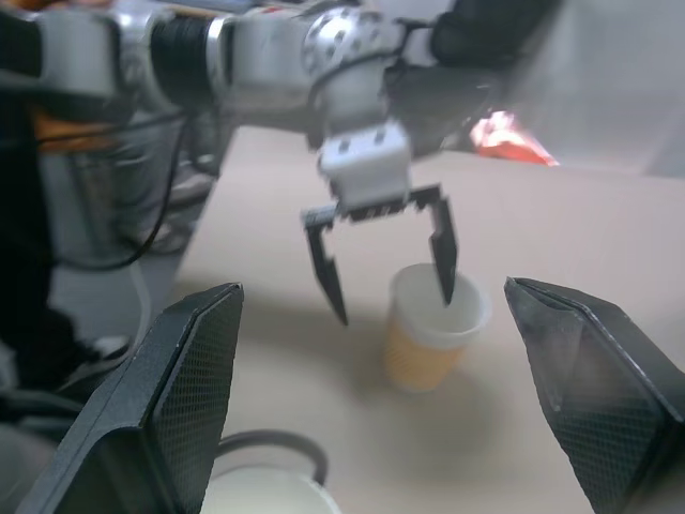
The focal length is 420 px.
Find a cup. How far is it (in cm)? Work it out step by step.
Pixel: (429, 332)
Opposite edges: (388, 324), (478, 334)
Size in pixels = sqrt((478 - 388)^2 + (334 - 324)^2) = 91 px
Physical size ≈ 6.4 cm
Distance = focal length * physical size / size in pixels = 420 * 6.4 / 91 = 29.5 cm
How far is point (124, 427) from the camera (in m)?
0.057
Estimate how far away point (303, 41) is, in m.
0.272
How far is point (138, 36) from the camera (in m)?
0.276
